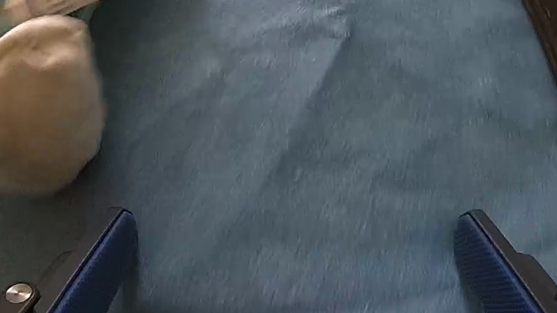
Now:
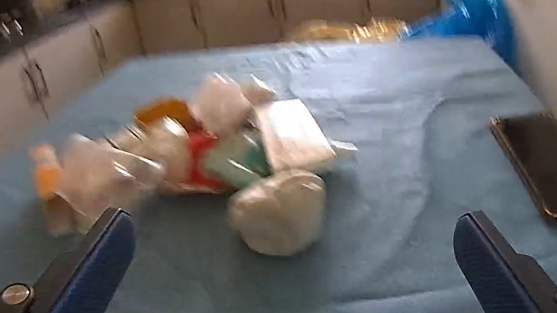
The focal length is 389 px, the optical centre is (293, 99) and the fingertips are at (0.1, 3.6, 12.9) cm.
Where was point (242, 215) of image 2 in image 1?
out of view
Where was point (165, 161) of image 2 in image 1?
out of view
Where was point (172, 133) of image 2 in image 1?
out of view
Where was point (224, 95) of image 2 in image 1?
out of view
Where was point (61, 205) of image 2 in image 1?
out of view
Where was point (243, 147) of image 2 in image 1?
out of view
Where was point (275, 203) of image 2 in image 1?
out of view
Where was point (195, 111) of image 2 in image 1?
out of view
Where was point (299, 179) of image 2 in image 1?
[18, 46]
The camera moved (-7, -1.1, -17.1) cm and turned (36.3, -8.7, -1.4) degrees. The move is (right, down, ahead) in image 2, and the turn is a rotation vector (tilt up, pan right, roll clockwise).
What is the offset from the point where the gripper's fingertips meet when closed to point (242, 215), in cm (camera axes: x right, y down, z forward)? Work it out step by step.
In image 1: out of view, so can't triangulate
Depth by eye ≈ 25.9 cm
Right of the camera ≈ -3.6 cm
Down from the camera ≈ 8.0 cm
From the fingertips = (right, down, depth) - fingertips = (-3.6, 8.0, 25.9) - (0.1, 3.6, 12.9) = (-3.7, 4.4, 13.0) cm
Between the fingers? no
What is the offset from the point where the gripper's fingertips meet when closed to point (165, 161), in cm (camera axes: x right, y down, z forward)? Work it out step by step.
In image 1: out of view, so can't triangulate
Depth by eye ≈ 32.4 cm
Right of the camera ≈ -11.2 cm
Down from the camera ≈ 5.4 cm
From the fingertips = (right, down, depth) - fingertips = (-11.2, 5.4, 32.4) - (0.1, 3.6, 12.9) = (-11.3, 1.8, 19.5) cm
Between the fingers? no
